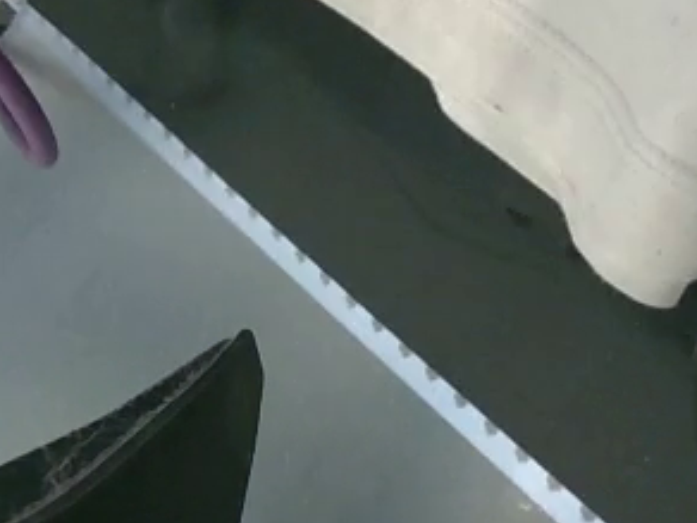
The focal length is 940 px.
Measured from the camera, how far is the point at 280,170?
0.268 m

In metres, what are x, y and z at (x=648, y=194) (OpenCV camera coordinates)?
(0.055, -0.012, 0.164)

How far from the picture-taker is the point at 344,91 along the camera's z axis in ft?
0.783

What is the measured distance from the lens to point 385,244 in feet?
0.803

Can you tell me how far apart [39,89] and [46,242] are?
6.7 centimetres

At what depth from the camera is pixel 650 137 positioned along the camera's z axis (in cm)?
16.2

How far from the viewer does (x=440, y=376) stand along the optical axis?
0.245m

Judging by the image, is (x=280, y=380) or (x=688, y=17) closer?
(x=688, y=17)

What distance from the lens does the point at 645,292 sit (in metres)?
0.173

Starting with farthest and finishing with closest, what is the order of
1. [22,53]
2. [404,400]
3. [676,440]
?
[22,53] → [404,400] → [676,440]

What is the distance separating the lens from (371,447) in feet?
0.918

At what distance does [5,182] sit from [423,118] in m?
0.247

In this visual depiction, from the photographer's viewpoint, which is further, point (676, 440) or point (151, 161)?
point (151, 161)

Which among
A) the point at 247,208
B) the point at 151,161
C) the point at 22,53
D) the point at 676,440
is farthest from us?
the point at 22,53

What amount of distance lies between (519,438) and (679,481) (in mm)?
44

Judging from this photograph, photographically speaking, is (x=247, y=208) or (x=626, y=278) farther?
(x=247, y=208)

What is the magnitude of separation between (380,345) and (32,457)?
16.2cm

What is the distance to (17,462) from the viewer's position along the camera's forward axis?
0.103 metres

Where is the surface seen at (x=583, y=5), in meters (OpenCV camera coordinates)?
(0.044, -0.048, 0.170)

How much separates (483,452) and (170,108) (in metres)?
0.143

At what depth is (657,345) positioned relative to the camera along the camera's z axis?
192mm

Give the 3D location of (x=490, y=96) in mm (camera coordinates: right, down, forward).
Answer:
(30, -34, 190)
